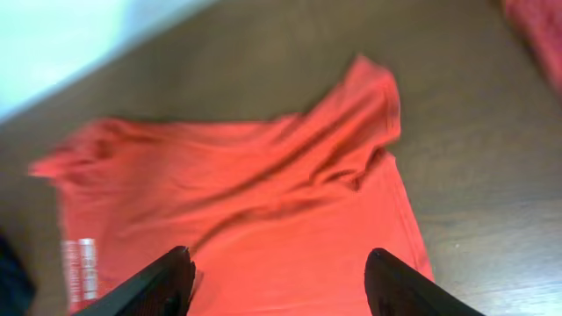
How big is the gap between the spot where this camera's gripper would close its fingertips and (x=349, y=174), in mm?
285

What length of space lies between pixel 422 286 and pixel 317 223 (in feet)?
1.022

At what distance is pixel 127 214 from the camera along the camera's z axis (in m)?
0.481

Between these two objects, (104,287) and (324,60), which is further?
(104,287)

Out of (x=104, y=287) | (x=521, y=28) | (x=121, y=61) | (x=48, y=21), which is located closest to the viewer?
(x=521, y=28)

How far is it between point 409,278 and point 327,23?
1.293 feet

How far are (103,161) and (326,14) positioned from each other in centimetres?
45.4

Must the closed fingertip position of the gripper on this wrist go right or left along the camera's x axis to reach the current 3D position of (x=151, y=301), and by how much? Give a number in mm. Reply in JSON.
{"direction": "left", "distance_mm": 30}

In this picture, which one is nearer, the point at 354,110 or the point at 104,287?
the point at 354,110

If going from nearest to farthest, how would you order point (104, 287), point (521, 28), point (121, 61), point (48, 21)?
point (521, 28)
point (48, 21)
point (104, 287)
point (121, 61)

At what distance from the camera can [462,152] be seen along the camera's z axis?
1.064ft

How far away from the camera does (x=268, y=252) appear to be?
1.277 feet

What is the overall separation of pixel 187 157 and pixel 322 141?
0.217 m

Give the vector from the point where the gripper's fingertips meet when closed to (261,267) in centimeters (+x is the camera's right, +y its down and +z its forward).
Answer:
(-2.3, 11.7, 29.6)

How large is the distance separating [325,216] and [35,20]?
0.506 metres

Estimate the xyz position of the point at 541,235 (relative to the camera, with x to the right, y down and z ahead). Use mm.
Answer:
(271, 81, 292)

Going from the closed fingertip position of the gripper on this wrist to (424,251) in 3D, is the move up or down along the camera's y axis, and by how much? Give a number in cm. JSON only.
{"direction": "down", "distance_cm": 7.4}

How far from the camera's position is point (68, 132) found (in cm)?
55.6

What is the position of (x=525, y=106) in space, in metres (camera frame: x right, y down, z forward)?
(0.270, -0.055, 0.308)

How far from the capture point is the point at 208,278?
1.364ft

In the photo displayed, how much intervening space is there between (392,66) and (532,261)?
26.1 cm

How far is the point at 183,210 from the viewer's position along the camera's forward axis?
1.453 ft

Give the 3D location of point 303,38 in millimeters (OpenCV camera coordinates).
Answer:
(36, -170, 407)

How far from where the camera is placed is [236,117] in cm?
42.9

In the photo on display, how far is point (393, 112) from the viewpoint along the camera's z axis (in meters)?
0.354

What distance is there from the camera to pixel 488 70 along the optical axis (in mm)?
324
